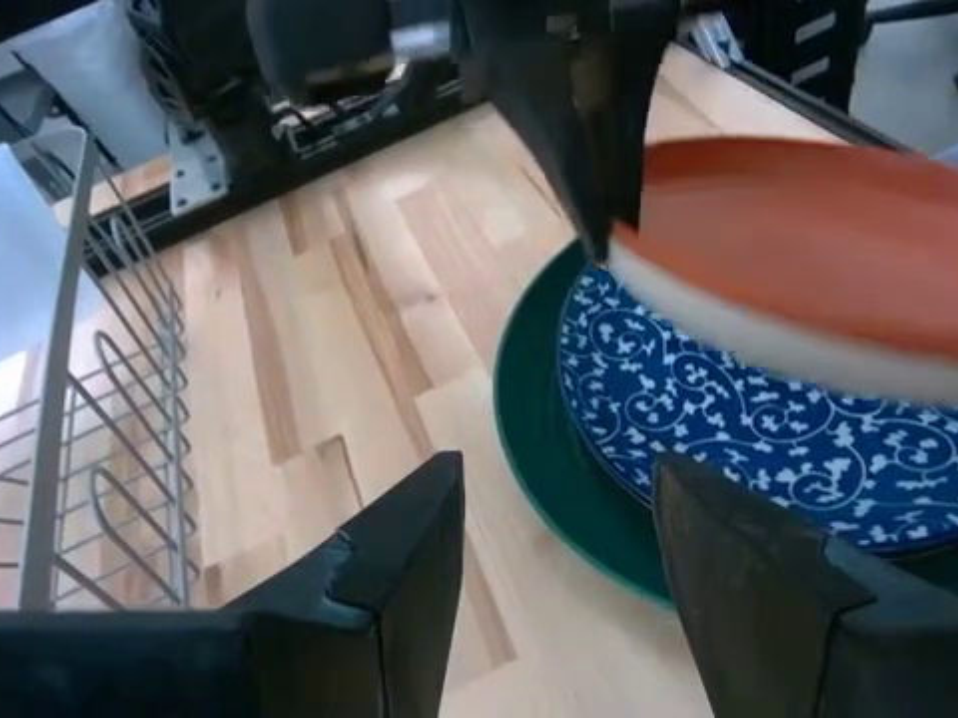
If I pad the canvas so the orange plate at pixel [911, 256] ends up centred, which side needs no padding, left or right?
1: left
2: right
1
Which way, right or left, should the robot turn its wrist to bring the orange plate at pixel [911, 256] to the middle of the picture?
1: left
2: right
2
